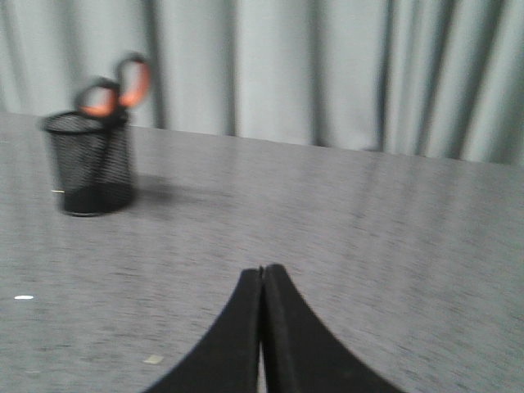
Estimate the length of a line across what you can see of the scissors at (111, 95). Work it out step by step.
Real size: about 7.5 cm
Edges: (84, 116), (148, 67)
Apparent size = sqrt((148 - 84)^2 + (116 - 67)^2) = 81 px
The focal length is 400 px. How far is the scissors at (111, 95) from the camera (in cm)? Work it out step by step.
Depth = focal length * real size / apparent size = 400 * 7.5 / 81 = 37.0 cm
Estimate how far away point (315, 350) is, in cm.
7.2
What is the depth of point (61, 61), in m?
0.714
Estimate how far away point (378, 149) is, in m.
0.653
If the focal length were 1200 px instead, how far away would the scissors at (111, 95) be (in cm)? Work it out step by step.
Depth = focal length * real size / apparent size = 1200 * 7.5 / 81 = 111.1 cm
